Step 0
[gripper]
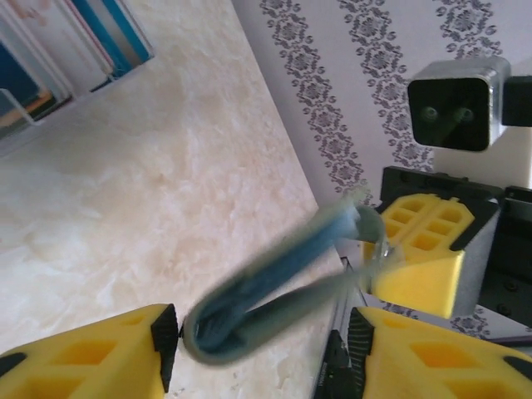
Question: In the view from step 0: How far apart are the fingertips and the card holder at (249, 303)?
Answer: 0.3 in.

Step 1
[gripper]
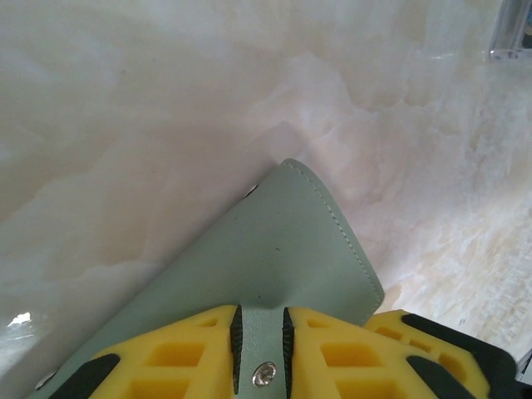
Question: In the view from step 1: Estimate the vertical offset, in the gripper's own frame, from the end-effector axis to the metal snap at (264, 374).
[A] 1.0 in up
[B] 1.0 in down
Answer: [B]

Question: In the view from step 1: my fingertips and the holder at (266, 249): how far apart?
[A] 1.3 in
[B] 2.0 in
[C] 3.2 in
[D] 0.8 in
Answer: [D]

